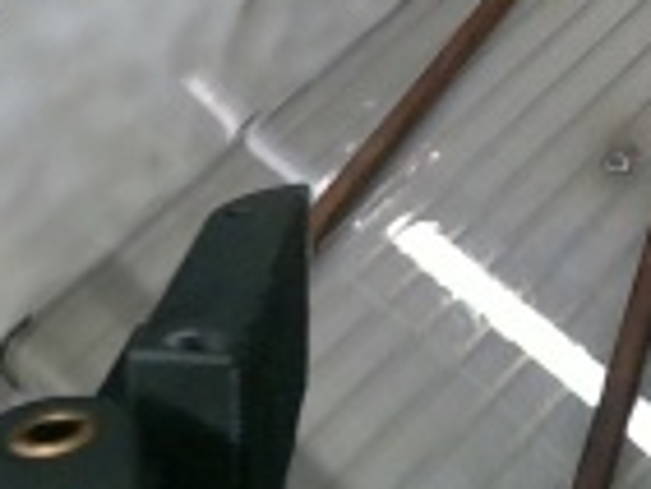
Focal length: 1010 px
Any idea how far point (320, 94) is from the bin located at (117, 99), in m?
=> About 0.053 m.
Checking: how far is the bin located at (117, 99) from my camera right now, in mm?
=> About 214 mm.
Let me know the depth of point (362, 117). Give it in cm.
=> About 23.9 cm.
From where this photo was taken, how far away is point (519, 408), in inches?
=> About 7.6 in.
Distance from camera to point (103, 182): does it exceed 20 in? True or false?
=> False.
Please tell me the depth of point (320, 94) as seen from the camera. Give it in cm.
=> About 24.5 cm.
